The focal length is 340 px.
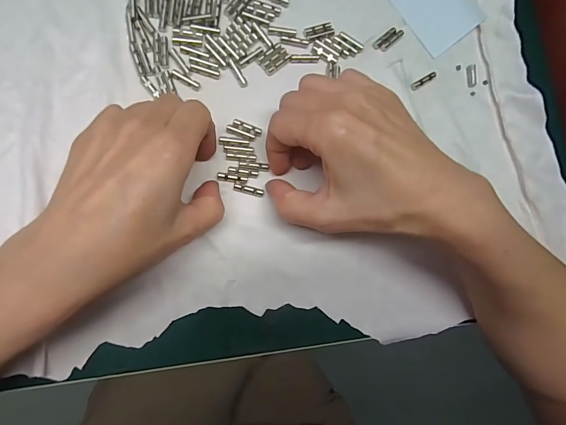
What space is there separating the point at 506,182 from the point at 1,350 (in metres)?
0.33

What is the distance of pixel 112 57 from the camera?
213mm

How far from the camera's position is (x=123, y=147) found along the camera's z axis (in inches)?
5.96

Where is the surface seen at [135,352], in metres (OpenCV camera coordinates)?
(-0.091, 0.086, 0.199)

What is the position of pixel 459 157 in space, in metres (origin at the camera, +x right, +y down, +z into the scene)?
(0.126, -0.040, 0.265)

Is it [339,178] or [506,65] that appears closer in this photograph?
[339,178]

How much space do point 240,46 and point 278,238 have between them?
0.13 m

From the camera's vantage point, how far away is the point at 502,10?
0.29 meters

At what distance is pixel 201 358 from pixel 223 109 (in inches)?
6.46

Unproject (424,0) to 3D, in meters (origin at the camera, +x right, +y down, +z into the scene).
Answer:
(0.106, -0.161, 0.276)

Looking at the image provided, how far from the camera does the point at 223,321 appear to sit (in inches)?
8.48

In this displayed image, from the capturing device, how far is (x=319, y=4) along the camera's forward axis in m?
0.25

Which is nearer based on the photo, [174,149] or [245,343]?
[174,149]

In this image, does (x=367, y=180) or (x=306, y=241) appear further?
(x=306, y=241)

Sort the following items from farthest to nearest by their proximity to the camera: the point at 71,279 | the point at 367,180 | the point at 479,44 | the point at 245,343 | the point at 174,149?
the point at 479,44, the point at 245,343, the point at 367,180, the point at 174,149, the point at 71,279

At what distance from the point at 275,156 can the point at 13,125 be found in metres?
0.16

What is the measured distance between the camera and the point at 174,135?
6.25 inches

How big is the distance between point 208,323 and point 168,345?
0.092 ft

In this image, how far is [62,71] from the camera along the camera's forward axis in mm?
204

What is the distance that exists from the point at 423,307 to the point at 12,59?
0.32 m

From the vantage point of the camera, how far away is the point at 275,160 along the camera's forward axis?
0.729ft

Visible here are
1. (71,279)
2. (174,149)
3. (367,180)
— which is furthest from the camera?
(367,180)

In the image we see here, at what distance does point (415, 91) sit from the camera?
10.47 inches
